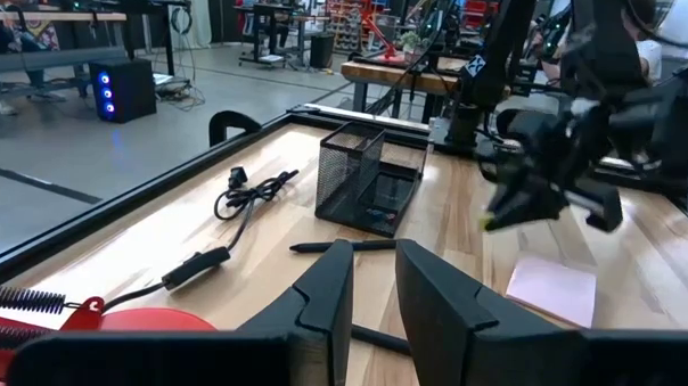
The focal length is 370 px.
Q1. Estimate depth: the spot at pixel (64, 158). Roughly is fine.
A1. Around 8 ft.

Q2. Estimate depth: the spot at pixel (133, 156). Roughly is fine.
A2. Around 8 ft.

Q3. Estimate depth: the spot at pixel (477, 142). Roughly is fine.
A3. Around 2 ft.

Q4. Estimate depth: the spot at pixel (105, 52). Roughly is fine.
A4. Around 10 ft.

